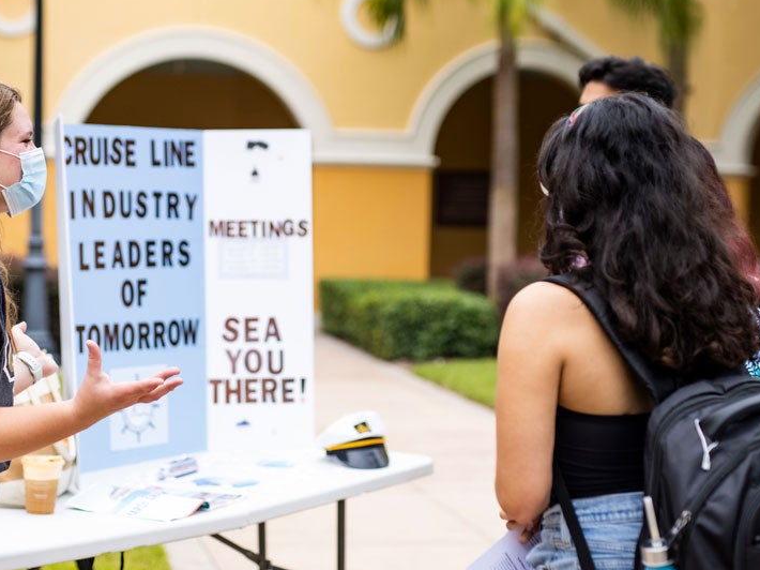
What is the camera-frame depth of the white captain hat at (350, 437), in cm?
394.7
